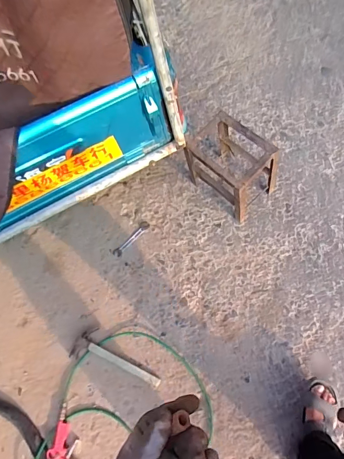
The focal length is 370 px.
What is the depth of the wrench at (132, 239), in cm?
148.0
